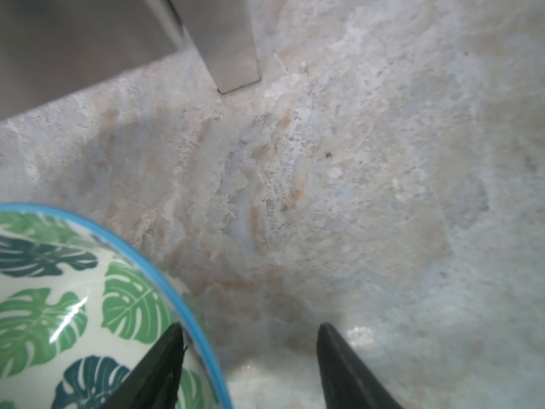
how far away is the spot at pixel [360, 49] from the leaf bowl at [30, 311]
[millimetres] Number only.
177
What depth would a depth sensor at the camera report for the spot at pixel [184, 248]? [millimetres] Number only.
108
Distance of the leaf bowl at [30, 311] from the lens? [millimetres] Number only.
86
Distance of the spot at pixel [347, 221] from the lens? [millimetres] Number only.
105
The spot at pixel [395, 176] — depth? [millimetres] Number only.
104
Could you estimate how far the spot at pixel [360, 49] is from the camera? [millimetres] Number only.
105
